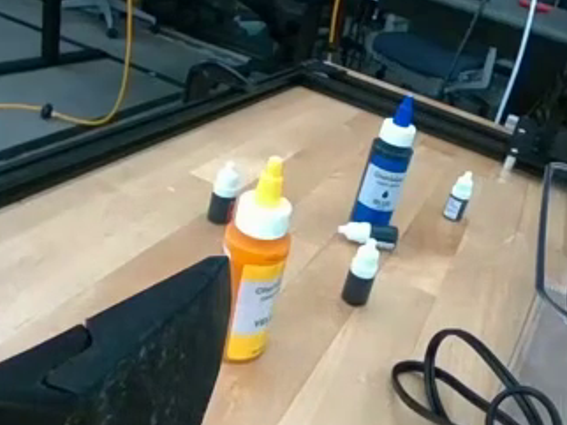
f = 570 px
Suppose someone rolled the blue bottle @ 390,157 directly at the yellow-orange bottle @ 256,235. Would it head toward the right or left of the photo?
left
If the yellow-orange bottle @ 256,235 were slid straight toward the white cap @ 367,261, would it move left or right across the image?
right
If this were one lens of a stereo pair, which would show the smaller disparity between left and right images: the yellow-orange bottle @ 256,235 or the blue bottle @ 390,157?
the blue bottle
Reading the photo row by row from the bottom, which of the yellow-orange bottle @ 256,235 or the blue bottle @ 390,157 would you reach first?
the yellow-orange bottle
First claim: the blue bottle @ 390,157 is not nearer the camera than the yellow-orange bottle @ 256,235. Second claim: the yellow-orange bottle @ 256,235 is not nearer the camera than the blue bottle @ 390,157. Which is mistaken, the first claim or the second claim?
the second claim
